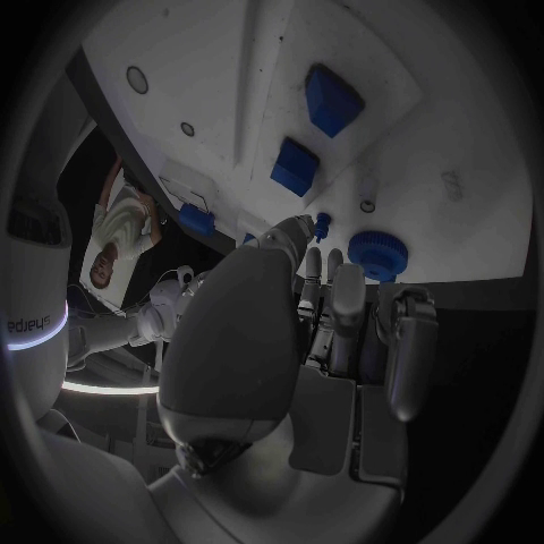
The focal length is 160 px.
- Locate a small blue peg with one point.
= (322,223)
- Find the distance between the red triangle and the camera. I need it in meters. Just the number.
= No red triangle in view
